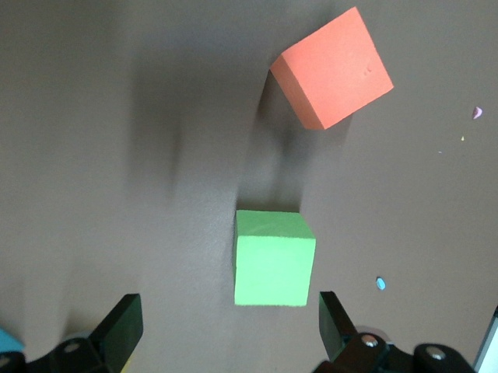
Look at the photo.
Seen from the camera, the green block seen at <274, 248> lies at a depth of 23.2 cm.
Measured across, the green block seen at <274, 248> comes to 6.1 cm.
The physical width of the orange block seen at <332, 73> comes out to 7.5 cm.
